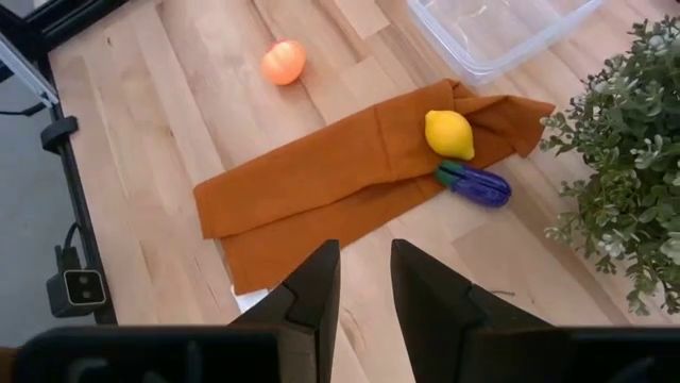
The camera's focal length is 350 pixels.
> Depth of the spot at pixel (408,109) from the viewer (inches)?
15.0 in from the camera.
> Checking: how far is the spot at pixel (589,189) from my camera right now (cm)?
Somewhere near 23.4 cm.
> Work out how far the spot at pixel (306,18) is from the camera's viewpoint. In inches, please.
The spot at pixel (306,18) sits about 18.5 in away.
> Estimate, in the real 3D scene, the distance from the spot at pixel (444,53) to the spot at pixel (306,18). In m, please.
Around 0.195 m, point to point.
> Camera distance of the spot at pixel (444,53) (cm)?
The spot at pixel (444,53) sits about 41.0 cm away.
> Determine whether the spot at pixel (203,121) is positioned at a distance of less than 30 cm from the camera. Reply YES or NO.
NO
